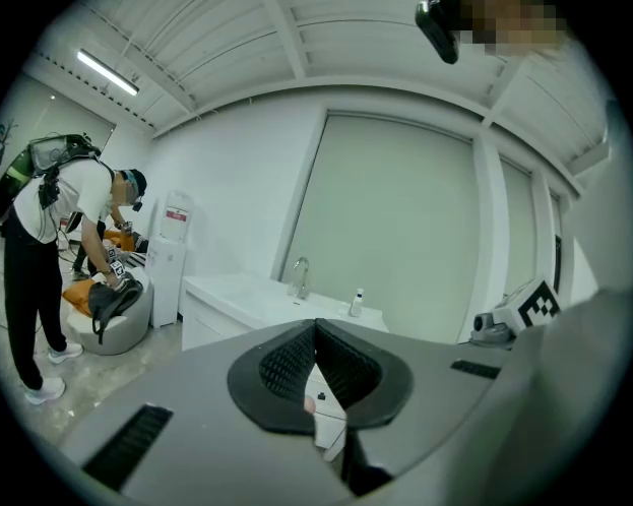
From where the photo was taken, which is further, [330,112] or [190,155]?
[190,155]

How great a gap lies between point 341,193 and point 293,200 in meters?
0.389

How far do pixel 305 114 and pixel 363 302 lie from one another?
1.714 meters

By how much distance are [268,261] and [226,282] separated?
1.108 feet

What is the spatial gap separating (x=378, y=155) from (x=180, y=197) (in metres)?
1.852

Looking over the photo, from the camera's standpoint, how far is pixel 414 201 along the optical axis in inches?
40.54

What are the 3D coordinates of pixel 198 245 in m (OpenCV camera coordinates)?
(-1.102, -0.063, 1.217)

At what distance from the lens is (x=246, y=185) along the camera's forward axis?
1158 mm

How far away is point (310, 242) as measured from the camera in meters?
1.163

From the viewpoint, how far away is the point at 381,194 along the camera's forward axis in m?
1.084

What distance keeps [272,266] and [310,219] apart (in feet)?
1.512

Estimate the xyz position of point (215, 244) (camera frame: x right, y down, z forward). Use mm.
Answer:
(-862, -69, 1168)

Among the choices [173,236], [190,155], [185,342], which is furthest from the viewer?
[190,155]

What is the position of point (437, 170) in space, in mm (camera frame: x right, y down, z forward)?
(1035, -696, 1000)

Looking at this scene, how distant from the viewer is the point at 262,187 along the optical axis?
3.675ft

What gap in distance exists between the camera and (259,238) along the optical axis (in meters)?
1.082

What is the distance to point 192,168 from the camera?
1.386m

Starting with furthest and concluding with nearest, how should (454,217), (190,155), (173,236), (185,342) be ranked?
(190,155), (173,236), (454,217), (185,342)

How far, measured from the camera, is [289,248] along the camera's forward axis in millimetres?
1189

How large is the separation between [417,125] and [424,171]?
549 mm

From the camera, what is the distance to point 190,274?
1214 mm

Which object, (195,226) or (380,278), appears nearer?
(380,278)

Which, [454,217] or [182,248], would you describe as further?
[182,248]
